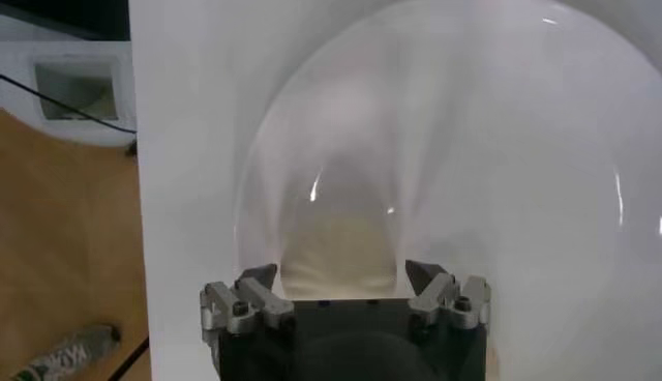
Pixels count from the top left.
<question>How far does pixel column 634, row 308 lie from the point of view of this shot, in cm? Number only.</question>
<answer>25.0</answer>
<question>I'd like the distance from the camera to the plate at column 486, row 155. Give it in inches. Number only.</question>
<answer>9.8</answer>
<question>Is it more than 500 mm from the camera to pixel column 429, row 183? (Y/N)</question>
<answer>N.</answer>
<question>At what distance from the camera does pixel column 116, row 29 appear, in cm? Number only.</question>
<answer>70.3</answer>
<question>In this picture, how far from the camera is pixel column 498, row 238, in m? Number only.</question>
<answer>0.255</answer>
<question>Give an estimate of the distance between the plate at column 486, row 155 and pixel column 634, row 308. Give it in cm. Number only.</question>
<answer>15.8</answer>
